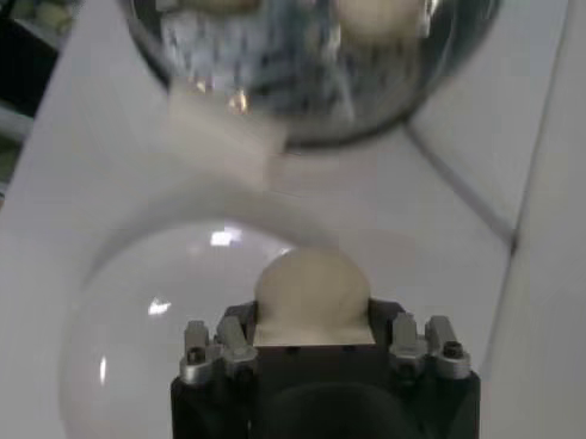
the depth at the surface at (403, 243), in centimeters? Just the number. 48.2
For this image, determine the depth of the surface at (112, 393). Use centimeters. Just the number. 42.8
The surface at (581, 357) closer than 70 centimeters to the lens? yes
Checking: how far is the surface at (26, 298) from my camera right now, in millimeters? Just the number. 436
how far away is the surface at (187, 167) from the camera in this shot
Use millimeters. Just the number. 468
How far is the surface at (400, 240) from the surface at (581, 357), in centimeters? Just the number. 21.4
